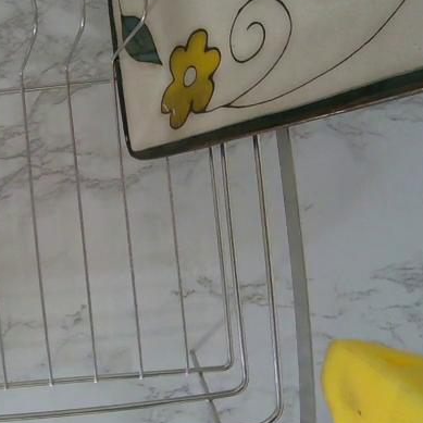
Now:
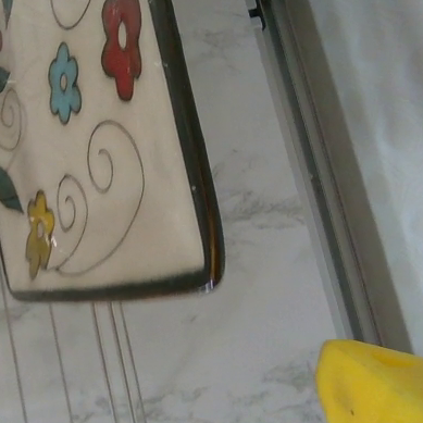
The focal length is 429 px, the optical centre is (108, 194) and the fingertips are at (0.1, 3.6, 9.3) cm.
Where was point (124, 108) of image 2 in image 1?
out of view
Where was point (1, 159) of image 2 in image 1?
[136, 6]
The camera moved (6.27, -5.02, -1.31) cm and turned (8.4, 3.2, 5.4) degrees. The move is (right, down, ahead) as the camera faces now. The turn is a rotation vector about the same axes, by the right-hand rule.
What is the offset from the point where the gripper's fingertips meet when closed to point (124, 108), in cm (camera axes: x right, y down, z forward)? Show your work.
Same point in image 1: out of view, so can't triangulate
Depth by eye ~ 14.7 cm
Right of the camera = (x - centre x) * depth / focal length = (124 - 108) * 14.7 / 429 = 0.5 cm
Down from the camera = (y - centre y) * depth / focal length = (108 - 194) * 14.7 / 429 = -2.9 cm
From the fingertips = (right, down, depth) - fingertips = (0.5, -2.9, 14.7) - (0.1, 3.6, 9.3) = (0.4, -6.5, 5.4) cm
Between the fingers? no
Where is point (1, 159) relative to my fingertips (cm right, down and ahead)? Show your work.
Same point in image 1: (136, 6)
Lens distortion: small
Corrected for the turn = (136, 6) rotated by (-8.4, -3.2, -5.4) degrees = (97, 76)
Parallax in x = 97 - 1 = 96 px
Pixels from centre = 97 - 108 = -11 px
Depth = (focal length * move right - pixels from centre * move ahead) / parallax = (429 * 6.27 - (-11) * (-1.31)) / 96 = (2689.83 - 14.41) / 96 = 2675.42 / 96 = 27.9 cm
Right of the camera = (x - centre x) * depth / focal length = (1 - 108) * 27.9 / 429 = -7.0 cm
Down from the camera = (y - centre y) * depth / focal length = (159 - 194) * 27.9 / 429 = -2.3 cm
From the fingertips = (right, down, depth) - fingertips = (-7.0, -2.3, 27.9) - (0.1, 3.6, 9.3) = (-7.1, -5.9, 18.6) cm
Between the fingers? no
